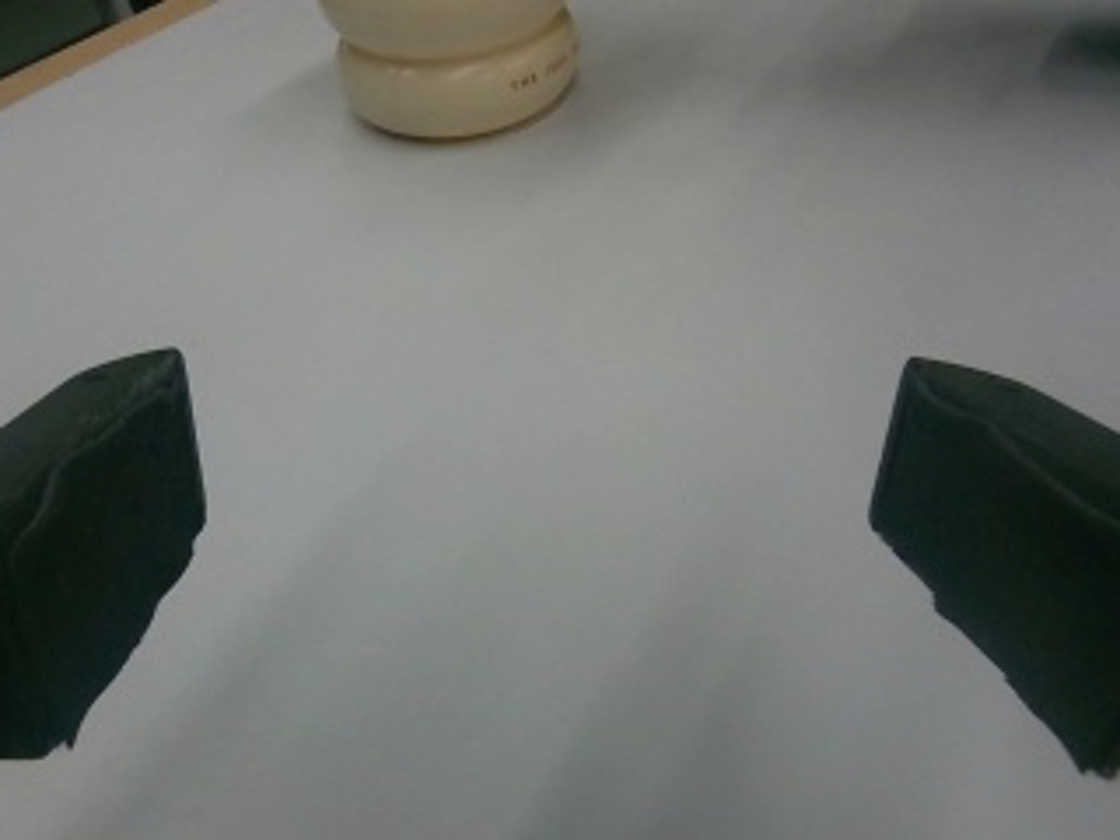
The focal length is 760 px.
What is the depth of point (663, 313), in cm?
23.1
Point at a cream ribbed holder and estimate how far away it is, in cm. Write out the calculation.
Location: (453, 64)
Endpoints: (341, 70), (572, 70)
Apparent size = 572 - 341 = 231 px
True size: about 9.3 cm
Depth = focal length * true size / apparent size = 760 * 9.3 / 231 = 30.6 cm
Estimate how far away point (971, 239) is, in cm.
23.8
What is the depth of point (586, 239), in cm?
25.9
